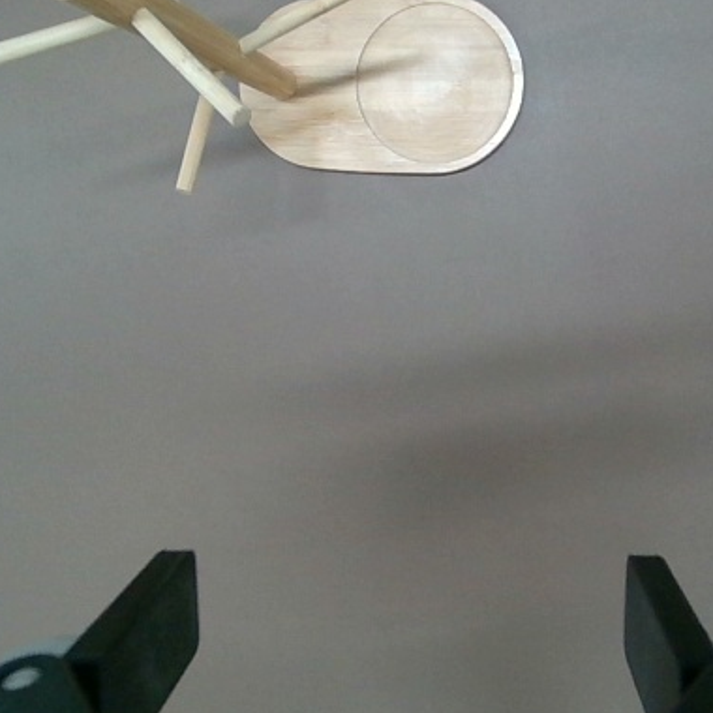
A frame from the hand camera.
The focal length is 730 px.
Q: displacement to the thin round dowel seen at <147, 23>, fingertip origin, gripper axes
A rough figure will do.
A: That's 13 cm to the left, 17 cm up and 17 cm forward.
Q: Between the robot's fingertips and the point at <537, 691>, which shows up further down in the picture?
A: The point at <537, 691> is further down in the picture.
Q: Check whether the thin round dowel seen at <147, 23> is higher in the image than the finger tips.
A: Yes.
